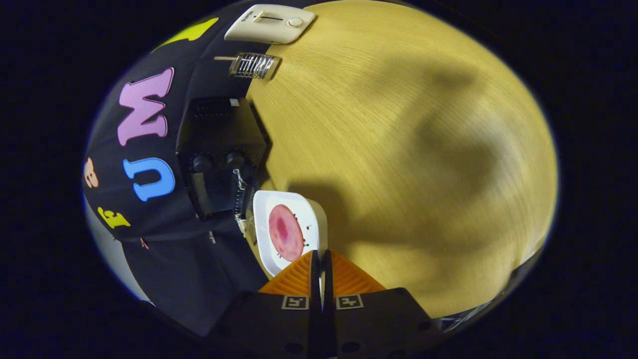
* **distance from camera to pixel (431, 233) (cm):** 11.4
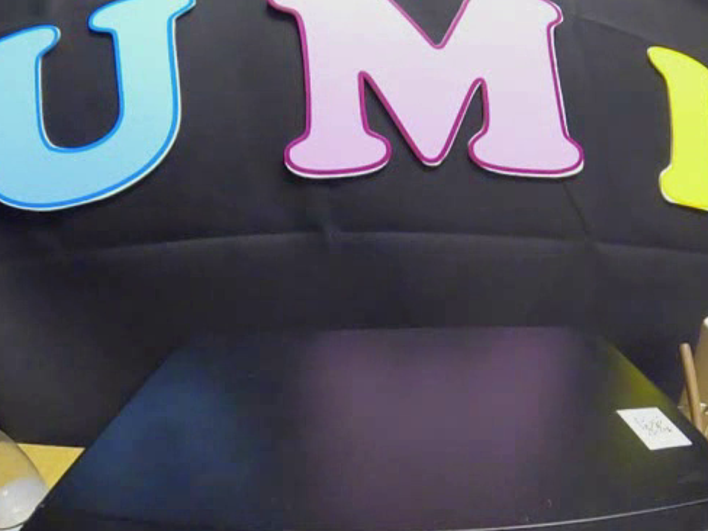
* **distance from camera to pixel (379, 390) (cm):** 23.1
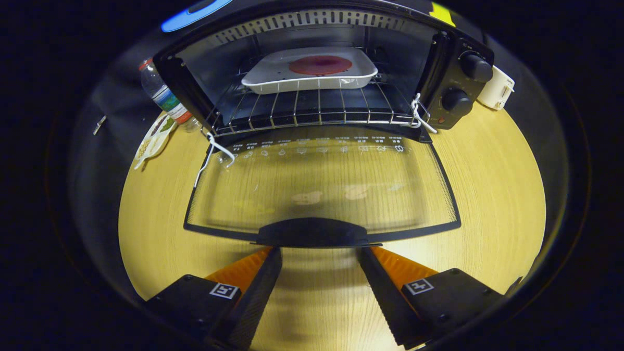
* **distance from camera to pixel (285, 264) (cm):** 14.2
